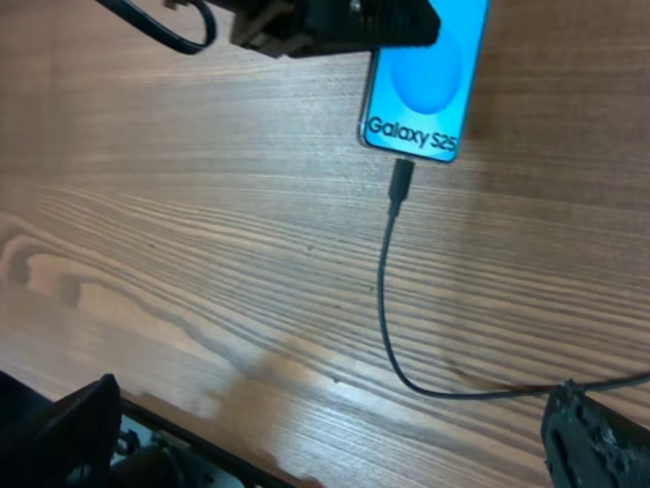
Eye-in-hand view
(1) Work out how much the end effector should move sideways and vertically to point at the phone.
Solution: Jog 4.8 centimetres to the right and 5.2 centimetres up.
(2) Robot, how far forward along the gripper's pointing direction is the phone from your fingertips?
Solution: About 19.2 centimetres along the axis.
